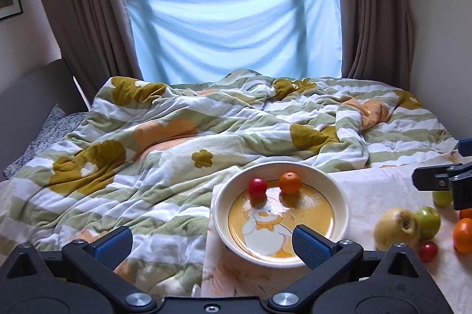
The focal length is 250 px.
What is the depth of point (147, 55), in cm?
140.8
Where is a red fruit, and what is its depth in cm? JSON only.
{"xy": [257, 187], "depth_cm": 37.4}
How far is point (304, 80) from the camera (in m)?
1.158
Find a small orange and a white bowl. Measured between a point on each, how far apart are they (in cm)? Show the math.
Small orange: pixel (290, 184), depth ≈ 36.6 cm
White bowl: pixel (272, 170), depth ≈ 40.1 cm
Difference across the image ≈ 3.0 cm
Depth difference = 40.1 - 36.6 = 3.5 cm
Straight-line distance = sqrt(difference across the image^2 + depth difference^2) = sqrt(3.0^2 + 3.5^2) = 4.6 cm
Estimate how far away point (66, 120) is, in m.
1.088
